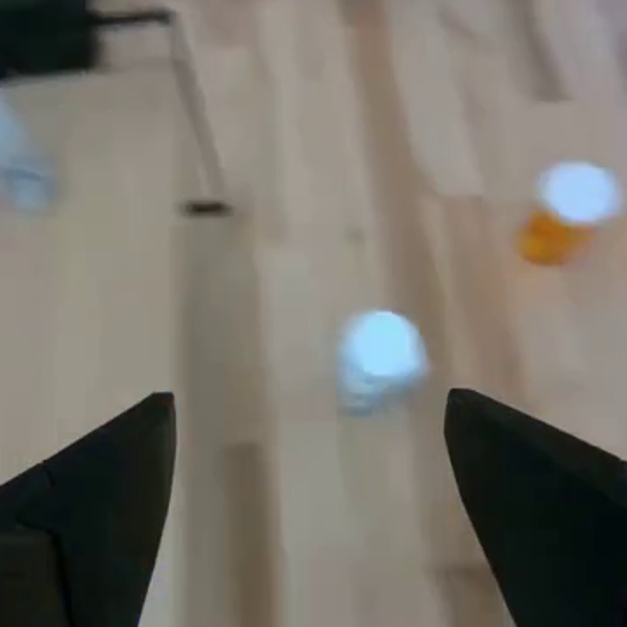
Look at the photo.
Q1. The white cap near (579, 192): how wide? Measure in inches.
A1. 1.9 inches

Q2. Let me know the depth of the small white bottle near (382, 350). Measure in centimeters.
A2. 31.0 centimeters

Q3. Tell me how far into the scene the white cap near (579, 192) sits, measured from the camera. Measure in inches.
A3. 13.9 inches

